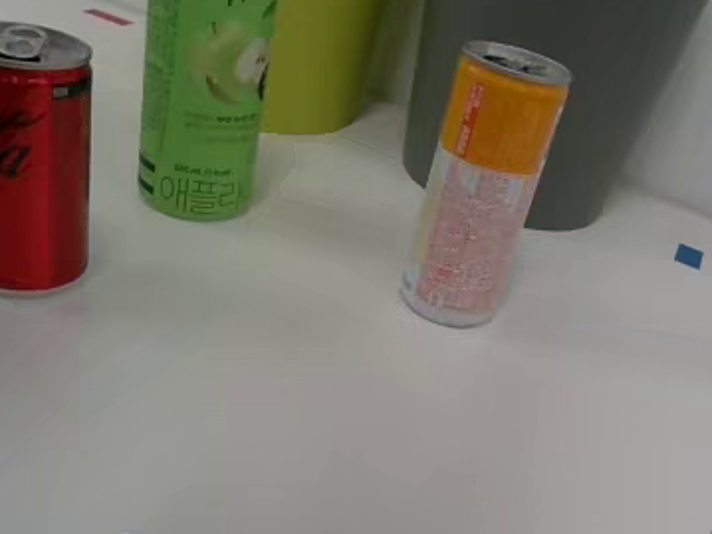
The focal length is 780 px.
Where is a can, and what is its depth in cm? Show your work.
Pixel: (20, 114)
Opposite edges: (21, 24), (21, 292)
Size in pixels = 292 - 24 = 268 px
Real size: about 11.0 cm
Depth = focal length * real size / size in pixels = 780 * 11.0 / 268 = 32.0 cm
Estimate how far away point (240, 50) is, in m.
0.390
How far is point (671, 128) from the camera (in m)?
0.637
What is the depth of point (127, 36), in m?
0.684
